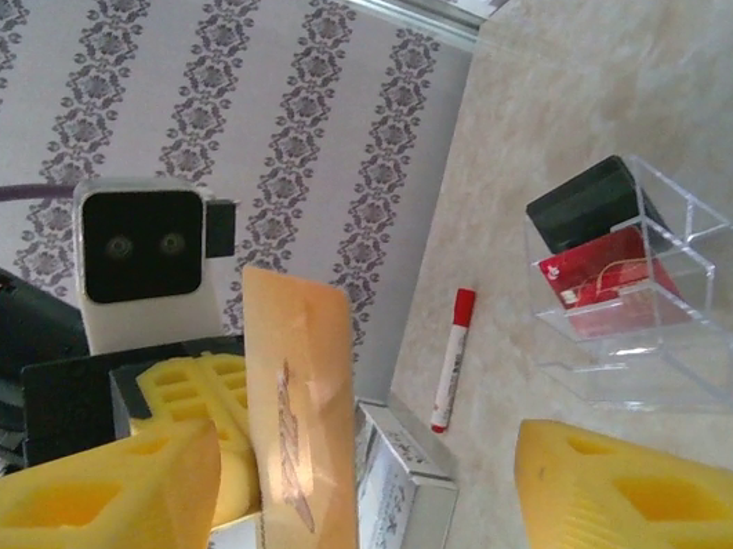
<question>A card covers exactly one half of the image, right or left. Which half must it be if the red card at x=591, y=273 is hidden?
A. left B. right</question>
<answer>B.</answer>
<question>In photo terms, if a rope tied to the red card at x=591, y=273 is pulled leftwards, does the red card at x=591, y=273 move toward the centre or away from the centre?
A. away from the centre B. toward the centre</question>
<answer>B.</answer>
